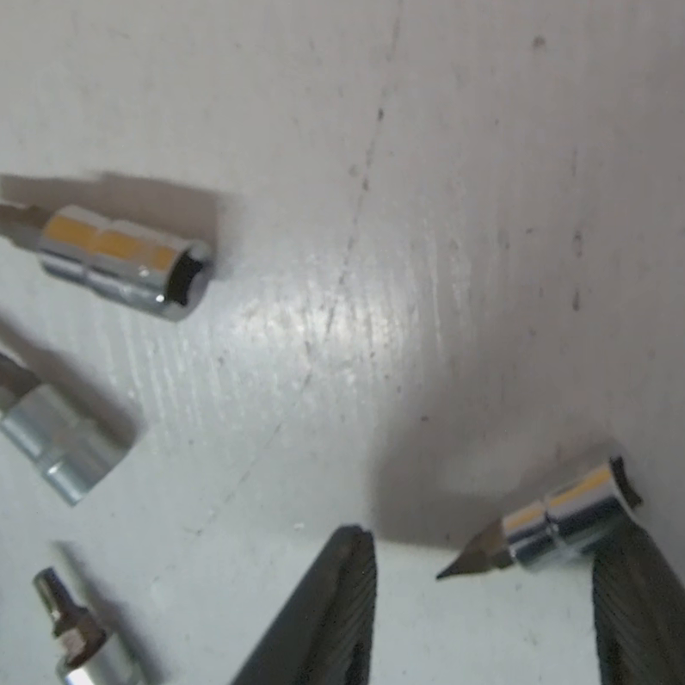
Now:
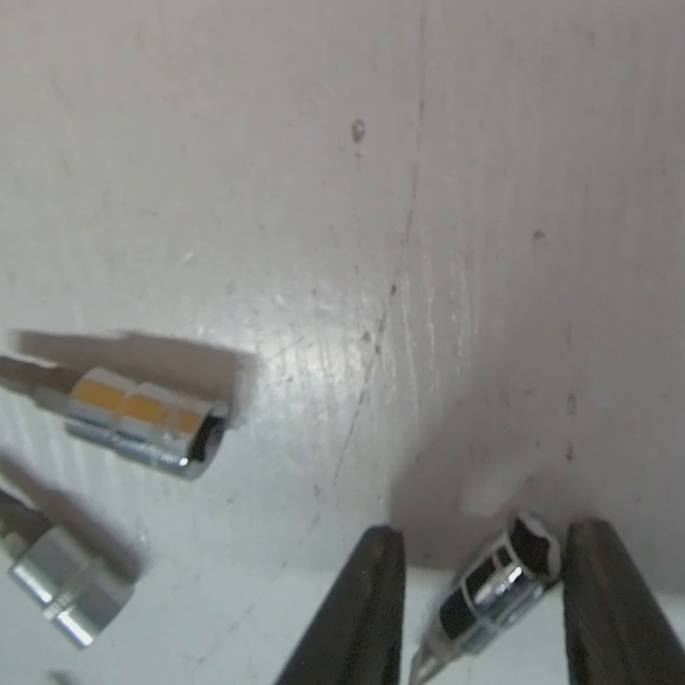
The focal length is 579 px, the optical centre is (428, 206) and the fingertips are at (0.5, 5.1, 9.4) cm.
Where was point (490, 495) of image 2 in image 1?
[489, 351]
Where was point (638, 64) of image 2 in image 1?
out of view
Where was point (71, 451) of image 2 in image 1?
[58, 304]
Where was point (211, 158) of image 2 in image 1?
out of view
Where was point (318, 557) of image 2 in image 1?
[311, 419]
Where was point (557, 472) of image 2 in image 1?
[562, 326]
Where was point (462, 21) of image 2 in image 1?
out of view
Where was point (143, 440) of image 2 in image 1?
[117, 275]
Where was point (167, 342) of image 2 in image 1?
[146, 184]
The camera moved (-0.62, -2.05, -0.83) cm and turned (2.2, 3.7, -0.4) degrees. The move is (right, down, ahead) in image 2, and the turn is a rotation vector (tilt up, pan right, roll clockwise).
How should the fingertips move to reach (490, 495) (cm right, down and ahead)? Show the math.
In image 1: (489, 351)
Lens distortion: small, but non-square pixels can throw off triangulation
Depth ~ 9.4 cm
Right of the camera ~ 1.0 cm
Down from the camera ~ 4.4 cm
From the fingertips = (right, down, depth) - fingertips = (1.0, 4.4, 9.4) - (0.5, 5.1, 9.4) = (0.5, -0.7, 0.0) cm
Between the fingers? yes
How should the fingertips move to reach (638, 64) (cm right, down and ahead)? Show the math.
In image 1: out of view, so can't triangulate
Depth ~ 7.7 cm
Right of the camera = (x - centre x) * depth / focal length = (638 - 428) * 7.7 / 579 = 2.8 cm
Down from the camera = (y - centre y) * depth / focal length = (64 - 206) * 7.7 / 579 = -1.9 cm
From the fingertips = (right, down, depth) - fingertips = (2.8, -1.9, 7.7) - (0.5, 5.1, 9.4) = (2.3, -7.0, -1.7) cm
Between the fingers? no
